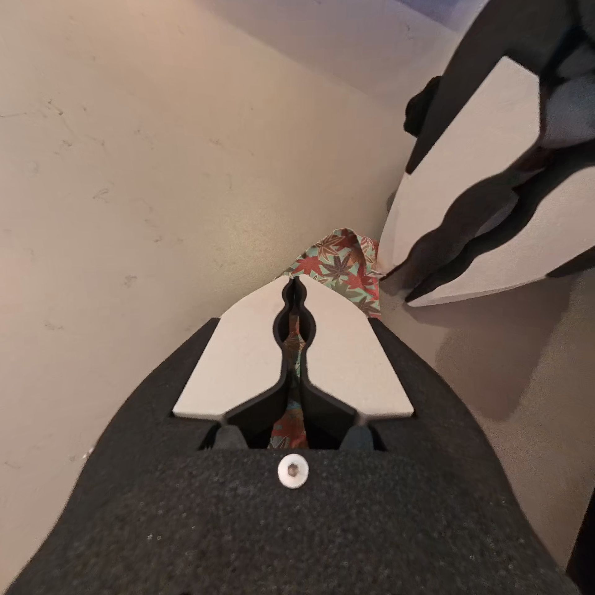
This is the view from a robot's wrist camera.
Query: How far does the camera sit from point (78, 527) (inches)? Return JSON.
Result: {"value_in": 1.8}
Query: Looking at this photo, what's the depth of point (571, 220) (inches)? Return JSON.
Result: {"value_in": 3.4}
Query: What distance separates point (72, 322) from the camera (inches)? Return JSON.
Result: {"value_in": 5.4}
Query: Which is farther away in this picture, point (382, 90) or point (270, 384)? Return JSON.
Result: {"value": "point (382, 90)"}
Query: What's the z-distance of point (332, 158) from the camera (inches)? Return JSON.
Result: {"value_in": 6.4}
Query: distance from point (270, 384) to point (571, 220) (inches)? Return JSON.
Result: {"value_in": 4.6}
